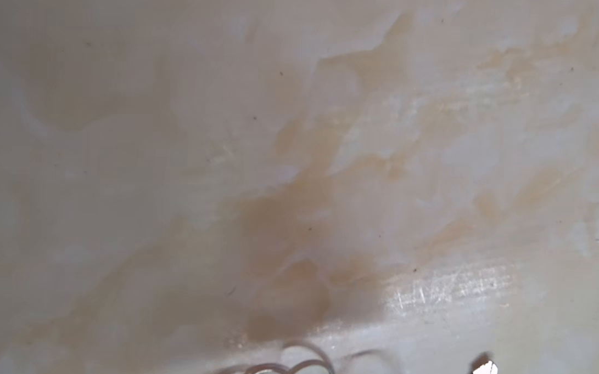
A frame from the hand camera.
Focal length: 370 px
Estimate depth: the point at (201,366). Report lengths in millimeters.

121 mm.

Please tell me the depth of the point at (586,358) as seen from the camera. Report lengths in millimeters.

121 mm.

How far does the point at (262,248) lie from the point of view of this shot, in millimeters?

114 mm.

